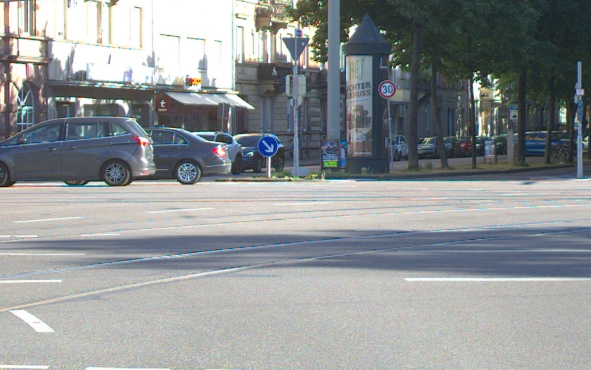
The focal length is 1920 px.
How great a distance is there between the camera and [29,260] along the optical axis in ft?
61.1

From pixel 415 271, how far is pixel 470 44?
61370mm

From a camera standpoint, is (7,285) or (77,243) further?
(77,243)

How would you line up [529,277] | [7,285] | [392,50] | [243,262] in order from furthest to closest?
1. [392,50]
2. [243,262]
3. [529,277]
4. [7,285]

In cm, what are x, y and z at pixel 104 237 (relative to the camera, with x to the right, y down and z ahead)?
(-221, 61, 2229)

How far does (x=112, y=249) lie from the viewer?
20.3 m

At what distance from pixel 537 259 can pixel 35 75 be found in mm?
56478

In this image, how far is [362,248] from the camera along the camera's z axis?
20.6 meters

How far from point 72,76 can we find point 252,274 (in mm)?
60813

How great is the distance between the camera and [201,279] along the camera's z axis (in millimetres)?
16835

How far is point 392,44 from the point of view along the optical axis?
64856mm

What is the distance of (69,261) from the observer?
1895 cm

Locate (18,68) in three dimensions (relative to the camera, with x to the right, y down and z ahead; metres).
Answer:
(-10.56, -4.41, 73.31)

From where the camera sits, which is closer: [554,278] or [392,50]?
[554,278]

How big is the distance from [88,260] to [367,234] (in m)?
5.05

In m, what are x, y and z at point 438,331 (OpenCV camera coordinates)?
(0.98, 1.00, 13.14)

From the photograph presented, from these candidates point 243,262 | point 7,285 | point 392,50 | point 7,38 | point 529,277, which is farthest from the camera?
point 7,38

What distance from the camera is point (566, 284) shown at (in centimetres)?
1671

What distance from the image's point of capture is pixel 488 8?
6822cm

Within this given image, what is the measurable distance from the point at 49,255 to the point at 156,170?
81.2 feet

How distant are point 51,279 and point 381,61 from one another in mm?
48656

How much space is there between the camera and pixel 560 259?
63.1ft
